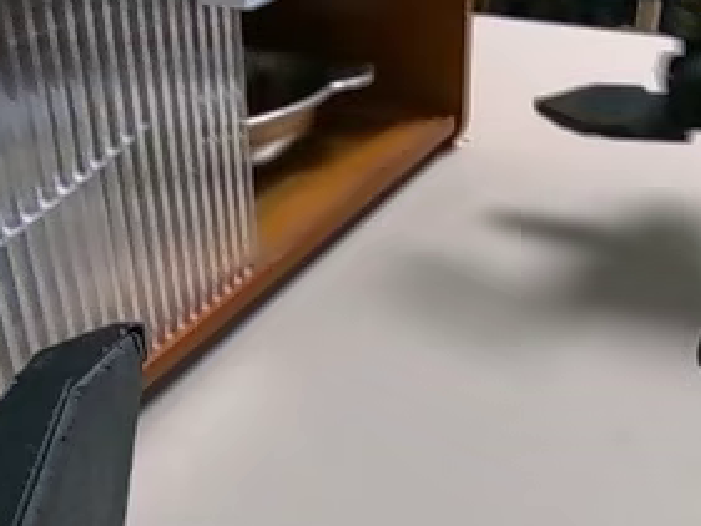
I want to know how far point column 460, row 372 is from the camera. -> 36.5 centimetres
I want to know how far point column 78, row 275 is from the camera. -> 31.9 centimetres
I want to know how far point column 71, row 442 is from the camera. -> 8.2 centimetres
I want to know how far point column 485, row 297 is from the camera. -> 41.3 centimetres
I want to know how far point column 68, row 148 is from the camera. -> 30.4 centimetres
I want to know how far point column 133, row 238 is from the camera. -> 33.9 centimetres
